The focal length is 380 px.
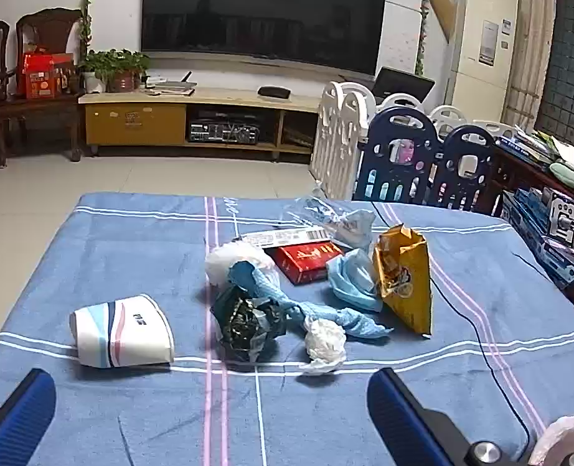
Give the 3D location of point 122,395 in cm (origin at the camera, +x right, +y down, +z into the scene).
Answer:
(-13.4, 13.7, 28.0)

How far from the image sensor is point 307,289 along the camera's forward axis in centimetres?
47.1

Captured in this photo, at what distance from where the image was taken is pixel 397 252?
0.437 m

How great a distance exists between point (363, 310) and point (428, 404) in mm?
152

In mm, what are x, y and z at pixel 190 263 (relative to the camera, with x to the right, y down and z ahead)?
(-124, 39, 478)

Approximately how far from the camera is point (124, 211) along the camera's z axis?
1.876 ft

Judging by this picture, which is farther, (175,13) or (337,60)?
(337,60)

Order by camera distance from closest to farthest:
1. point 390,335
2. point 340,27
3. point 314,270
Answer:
point 390,335 < point 314,270 < point 340,27

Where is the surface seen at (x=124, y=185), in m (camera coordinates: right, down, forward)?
(-0.811, -0.254, 1.801)

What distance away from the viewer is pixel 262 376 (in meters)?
0.335

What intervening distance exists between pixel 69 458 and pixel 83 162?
213.9cm

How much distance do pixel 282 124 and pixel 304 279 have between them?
6.473ft

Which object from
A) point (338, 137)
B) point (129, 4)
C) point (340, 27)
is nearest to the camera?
point (338, 137)

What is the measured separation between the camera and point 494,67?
231.1 centimetres

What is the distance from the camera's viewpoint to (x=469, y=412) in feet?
1.066

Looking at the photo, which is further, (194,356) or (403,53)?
(403,53)

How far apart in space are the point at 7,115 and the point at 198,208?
201.1 cm

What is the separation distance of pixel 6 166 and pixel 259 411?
236.1cm

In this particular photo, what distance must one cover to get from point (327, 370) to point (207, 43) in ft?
8.102

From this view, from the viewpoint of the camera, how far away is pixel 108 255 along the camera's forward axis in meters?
0.461

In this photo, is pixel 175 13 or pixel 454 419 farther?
pixel 175 13

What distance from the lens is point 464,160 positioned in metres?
1.723

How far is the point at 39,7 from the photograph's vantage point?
6.263ft
